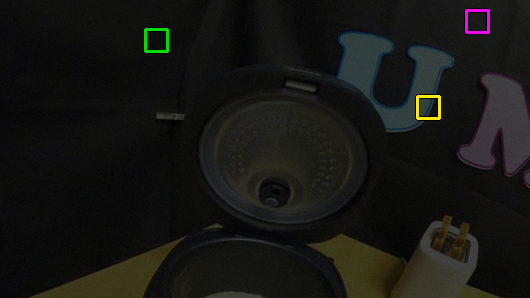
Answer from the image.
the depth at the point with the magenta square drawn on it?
61.2 cm
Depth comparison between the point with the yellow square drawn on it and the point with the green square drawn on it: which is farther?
the point with the green square drawn on it
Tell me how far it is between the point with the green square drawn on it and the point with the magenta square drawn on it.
97.9 cm
